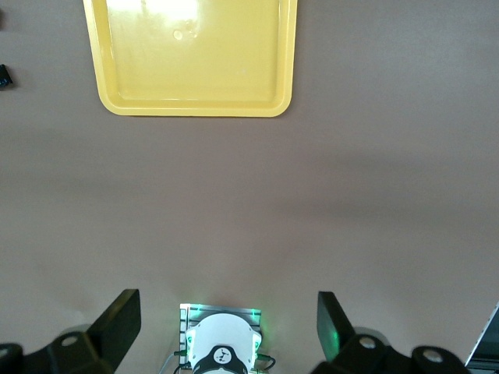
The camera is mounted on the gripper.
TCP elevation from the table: 440 mm
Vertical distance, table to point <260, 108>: 17 mm
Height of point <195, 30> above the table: 0 mm
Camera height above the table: 569 mm
